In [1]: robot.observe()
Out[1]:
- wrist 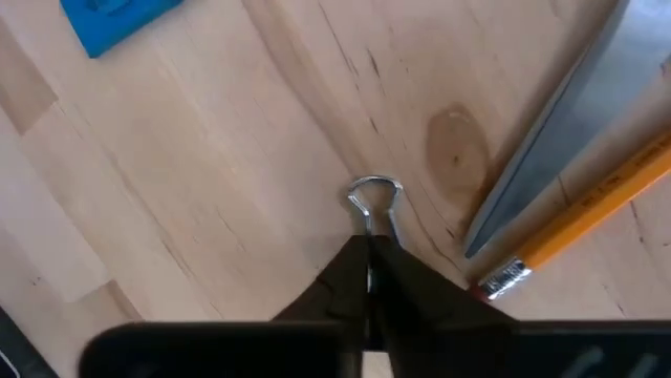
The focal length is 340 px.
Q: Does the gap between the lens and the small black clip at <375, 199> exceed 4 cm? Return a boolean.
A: true
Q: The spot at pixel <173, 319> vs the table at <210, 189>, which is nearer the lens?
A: The table at <210, 189> is closer to the camera.
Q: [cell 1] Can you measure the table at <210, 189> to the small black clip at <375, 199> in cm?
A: About 4.4 cm, straight-line.
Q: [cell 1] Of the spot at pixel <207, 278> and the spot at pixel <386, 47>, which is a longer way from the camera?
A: I'd go with the spot at pixel <207, 278>.
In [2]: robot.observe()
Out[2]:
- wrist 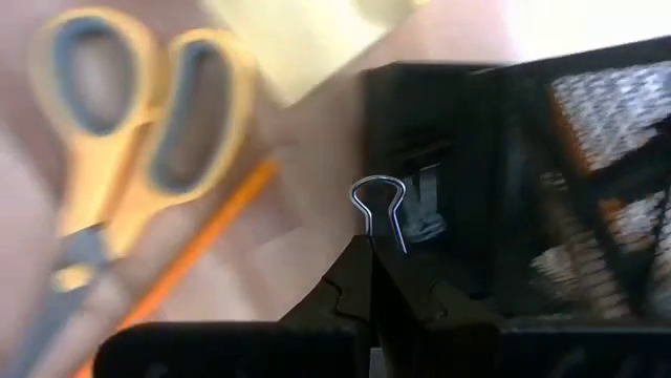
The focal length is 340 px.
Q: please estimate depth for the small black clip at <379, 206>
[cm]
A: Somewhere near 16.5 cm.
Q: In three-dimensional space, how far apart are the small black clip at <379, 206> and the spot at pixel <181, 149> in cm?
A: It's about 9.2 cm.
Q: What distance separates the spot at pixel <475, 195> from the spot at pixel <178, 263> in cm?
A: Somewhere around 13.6 cm.
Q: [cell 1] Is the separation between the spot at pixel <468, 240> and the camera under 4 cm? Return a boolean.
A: false
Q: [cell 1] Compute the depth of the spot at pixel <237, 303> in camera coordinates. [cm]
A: Around 10.4 cm.
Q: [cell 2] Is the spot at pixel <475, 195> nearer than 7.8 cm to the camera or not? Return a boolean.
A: false
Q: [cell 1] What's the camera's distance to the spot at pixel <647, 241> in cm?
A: It's 6.7 cm away.
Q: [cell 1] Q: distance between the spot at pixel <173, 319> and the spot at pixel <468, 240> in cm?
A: 10.0 cm or so.
